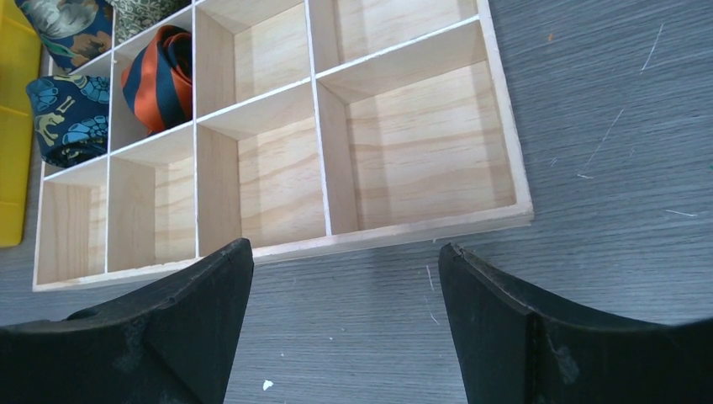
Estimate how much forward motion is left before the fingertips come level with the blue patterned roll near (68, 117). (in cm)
19
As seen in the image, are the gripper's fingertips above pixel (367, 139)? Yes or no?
no
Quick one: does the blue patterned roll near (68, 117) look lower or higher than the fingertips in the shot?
higher
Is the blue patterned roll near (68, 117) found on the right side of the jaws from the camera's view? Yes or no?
no
